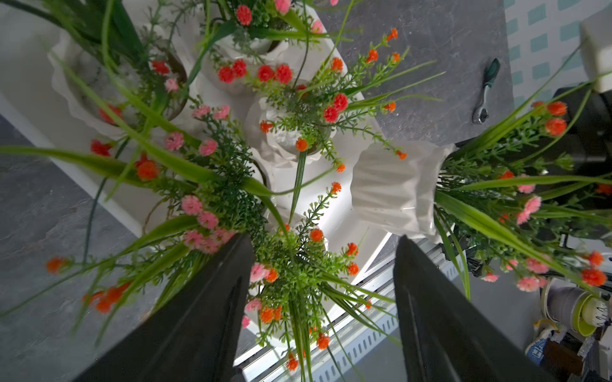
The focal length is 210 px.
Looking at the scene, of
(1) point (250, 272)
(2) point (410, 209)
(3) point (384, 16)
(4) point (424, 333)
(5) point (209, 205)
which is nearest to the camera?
(4) point (424, 333)

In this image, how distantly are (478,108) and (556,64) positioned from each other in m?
0.169

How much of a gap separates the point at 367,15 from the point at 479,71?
14.87 inches

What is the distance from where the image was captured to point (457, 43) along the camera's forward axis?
0.500 meters

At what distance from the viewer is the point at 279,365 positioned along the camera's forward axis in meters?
0.299

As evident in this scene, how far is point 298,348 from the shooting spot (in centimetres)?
15.6

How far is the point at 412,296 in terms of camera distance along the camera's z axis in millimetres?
80

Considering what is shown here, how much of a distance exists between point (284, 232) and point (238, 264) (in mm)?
78

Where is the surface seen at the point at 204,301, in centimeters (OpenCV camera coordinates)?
(-2.9, 3.1, 6.1)

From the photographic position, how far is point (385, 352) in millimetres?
381

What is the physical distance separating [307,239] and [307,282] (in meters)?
0.033

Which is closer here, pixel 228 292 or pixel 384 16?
pixel 228 292

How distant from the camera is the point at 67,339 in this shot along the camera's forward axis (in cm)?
19.7

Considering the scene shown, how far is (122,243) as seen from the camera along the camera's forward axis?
0.218m

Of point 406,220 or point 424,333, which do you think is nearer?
point 424,333

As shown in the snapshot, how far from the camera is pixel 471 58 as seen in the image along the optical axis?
0.522 m

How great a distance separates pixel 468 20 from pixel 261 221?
67.5cm

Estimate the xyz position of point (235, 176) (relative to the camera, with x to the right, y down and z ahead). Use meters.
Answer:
(-0.051, -0.006, 0.154)

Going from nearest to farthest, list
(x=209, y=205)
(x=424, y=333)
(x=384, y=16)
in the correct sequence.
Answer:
(x=424, y=333) < (x=209, y=205) < (x=384, y=16)

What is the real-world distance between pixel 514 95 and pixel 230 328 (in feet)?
2.706

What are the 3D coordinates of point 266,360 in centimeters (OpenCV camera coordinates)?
(-5.4, 22.3, 29.1)

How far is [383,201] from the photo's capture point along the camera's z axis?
0.207 m
